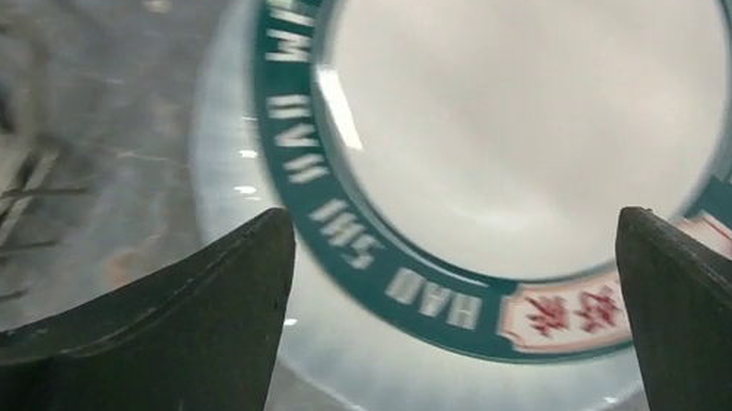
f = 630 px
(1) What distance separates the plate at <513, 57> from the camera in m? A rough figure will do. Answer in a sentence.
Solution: That's 0.24 m.
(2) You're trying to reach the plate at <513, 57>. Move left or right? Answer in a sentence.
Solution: Pretty sure it's right.
